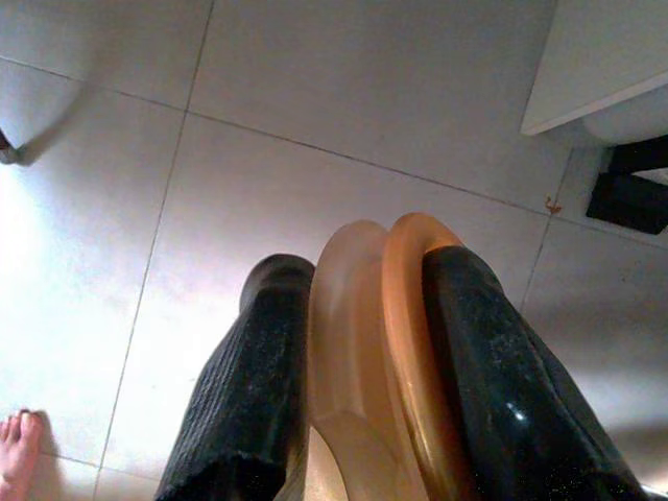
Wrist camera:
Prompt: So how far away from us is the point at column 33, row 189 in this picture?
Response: 24.5 inches from the camera.

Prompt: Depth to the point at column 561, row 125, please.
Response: It's 23.4 inches away.

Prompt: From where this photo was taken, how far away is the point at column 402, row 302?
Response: I'd say 3.0 inches.

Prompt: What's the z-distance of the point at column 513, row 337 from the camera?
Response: Looks like 2.5 inches.

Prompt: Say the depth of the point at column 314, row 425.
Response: It's about 2.9 inches away.

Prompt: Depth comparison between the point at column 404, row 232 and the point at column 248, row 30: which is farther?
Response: The point at column 248, row 30 is the more distant one.

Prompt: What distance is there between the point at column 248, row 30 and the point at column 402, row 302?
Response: Roughly 25.4 inches in a straight line.

